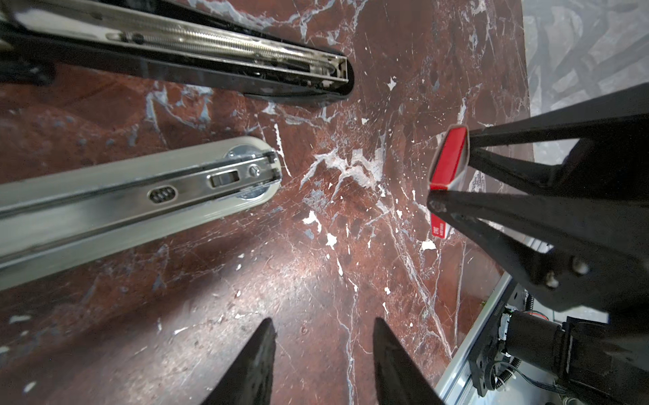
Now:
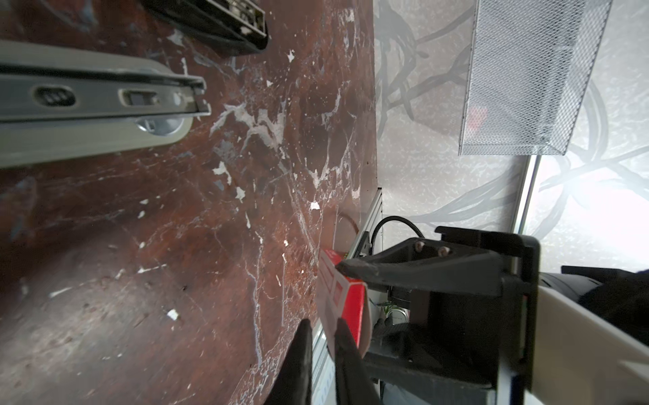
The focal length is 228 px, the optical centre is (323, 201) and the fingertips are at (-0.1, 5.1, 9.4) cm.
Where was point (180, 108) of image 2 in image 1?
[257, 179]
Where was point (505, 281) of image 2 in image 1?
out of view
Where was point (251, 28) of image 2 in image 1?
[331, 79]
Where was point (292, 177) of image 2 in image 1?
[395, 215]
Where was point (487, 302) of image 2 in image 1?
out of view
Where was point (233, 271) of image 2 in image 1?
[323, 320]
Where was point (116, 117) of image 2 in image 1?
[205, 200]
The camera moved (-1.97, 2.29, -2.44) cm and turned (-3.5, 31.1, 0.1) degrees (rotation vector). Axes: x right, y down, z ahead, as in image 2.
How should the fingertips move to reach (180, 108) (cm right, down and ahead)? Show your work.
Match in image 1: (257, 179)
Lens distortion: small
Corrected for the turn = (257, 179) rotated by (3.5, -31.1, -0.1) degrees = (74, 152)
Parallax in x = 74 − 180 = -106 px
Pixels from centre = 74 − 323 = -249 px
Depth = (focal length × move right − pixels from centre × move ahead) / parallax = (228 × (-1.97) − (-249) × (-2.44)) / (-106) = (-449.16 − 607.56) / (-106) = -1056.72 / (-106) = 10.0 cm
Right of the camera ≈ -6.3 cm
Down from the camera ≈ -3.8 cm
Offset = (right, down, depth) − fingertips = (-6.3, -3.8, 10.0) − (-0.1, 5.1, 9.4) = (-6.2, -8.9, 0.6) cm
Between the fingers? no
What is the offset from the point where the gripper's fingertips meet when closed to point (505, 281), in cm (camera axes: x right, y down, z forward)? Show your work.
Match in image 1: out of view, so can't triangulate
Depth by eye ≈ 11.3 cm
Right of the camera ≈ 9.1 cm
Down from the camera ≈ 3.7 cm
Offset = (right, down, depth) − fingertips = (9.1, 3.7, 11.3) − (-0.1, 5.1, 9.4) = (9.2, -1.4, 1.9) cm
Between the fingers? no
